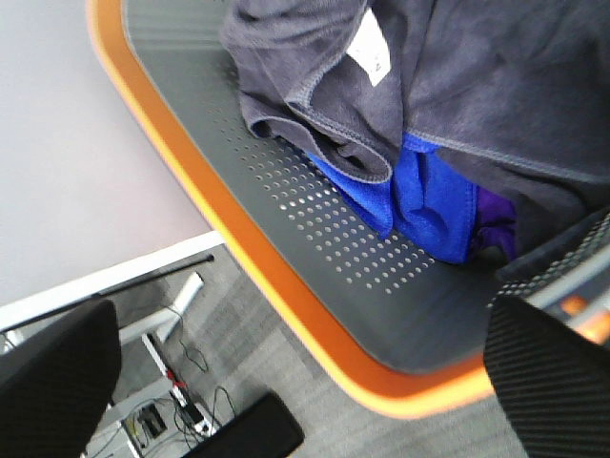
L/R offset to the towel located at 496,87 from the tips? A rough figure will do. 12cm right to line up with the towel located at 496,87.
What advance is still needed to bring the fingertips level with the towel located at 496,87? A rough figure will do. Something like 20cm.
